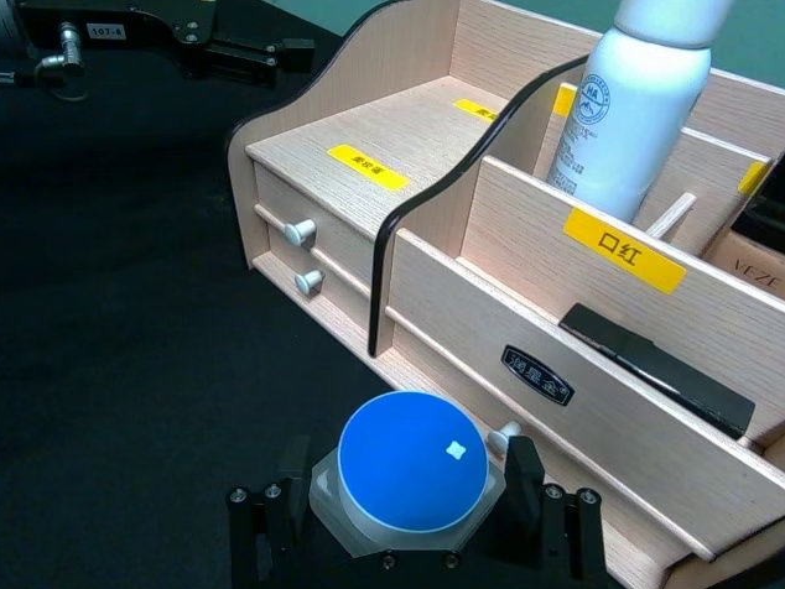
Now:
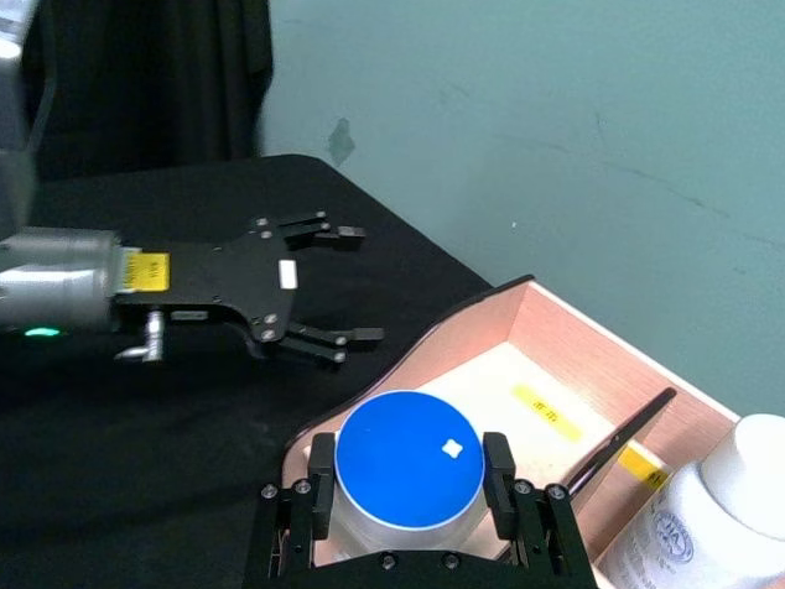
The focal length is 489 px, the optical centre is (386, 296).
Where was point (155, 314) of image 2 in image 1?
[67, 26]
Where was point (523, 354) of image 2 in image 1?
[465, 82]
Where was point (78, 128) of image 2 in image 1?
out of view
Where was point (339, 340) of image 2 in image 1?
[269, 48]
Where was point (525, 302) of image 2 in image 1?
[461, 18]
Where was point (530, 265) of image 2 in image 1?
hidden
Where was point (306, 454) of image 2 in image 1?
[249, 151]
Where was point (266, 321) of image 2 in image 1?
[188, 26]
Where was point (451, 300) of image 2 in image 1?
hidden
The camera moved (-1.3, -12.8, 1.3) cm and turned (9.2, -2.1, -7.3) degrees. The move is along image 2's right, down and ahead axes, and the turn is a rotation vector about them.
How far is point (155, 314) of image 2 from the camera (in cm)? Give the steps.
In image 1: (67, 26)
Lens distortion: small
Without the rotation = (67, 26) rotated by (-9.2, 2.1, 7.3) degrees = (143, 92)
Parallax in y = 92 − 314 = -222 px
Pixels from centre = 92 − 296 = -204 px
Depth = (focal length × move down − pixels from centre × move ahead) / parallax = (489 × (-12.8) − (-204) × 1.3) / (-222) = (-6259.2 − (-265.2)) / (-222) = -5994 / (-222) = 27.0 cm
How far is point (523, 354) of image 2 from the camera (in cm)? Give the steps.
In image 1: (465, 82)
Lens distortion: small
Without the rotation = (465, 82) rotated by (-9.2, 2.1, 7.3) degrees = (499, 181)
Parallax in y = 181 − 354 = -173 px
Pixels from centre = 181 − 296 = -115 px
Depth = (focal length × move down − pixels from centre × move ahead) / parallax = (489 × (-12.8) − (-115) × 1.3) / (-173) = (-6259.2 − (-149.5)) / (-173) = -6109.7 / (-173) = 35.3 cm
